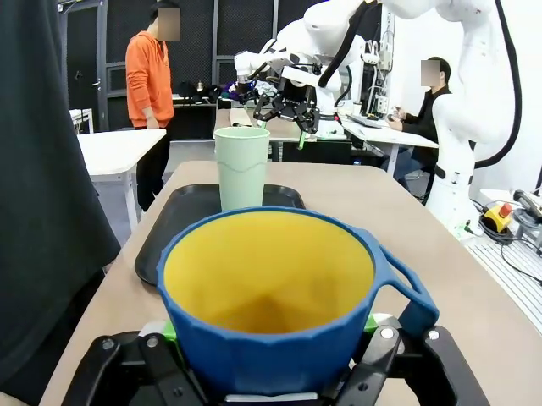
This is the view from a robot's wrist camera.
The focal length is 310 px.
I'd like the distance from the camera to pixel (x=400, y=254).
46.5 cm.
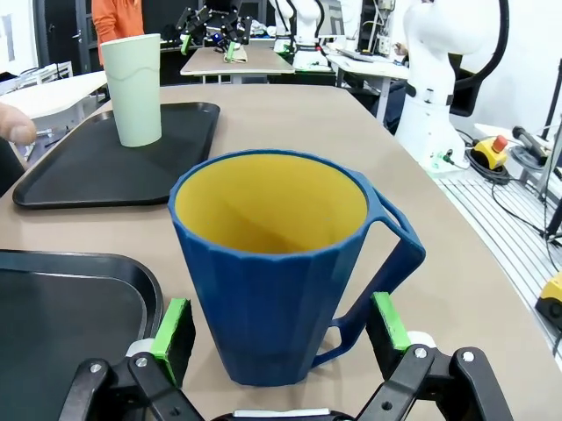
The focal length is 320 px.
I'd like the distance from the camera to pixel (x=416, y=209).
32.7 cm.
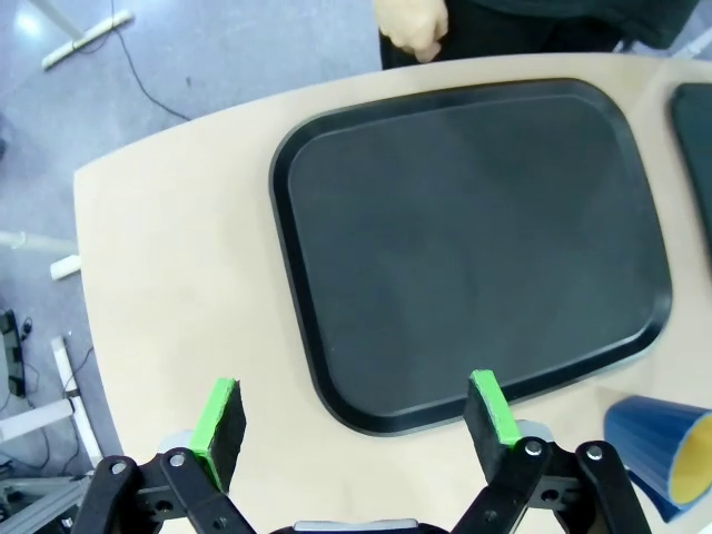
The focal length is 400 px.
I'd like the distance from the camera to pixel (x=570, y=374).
30.3 cm.
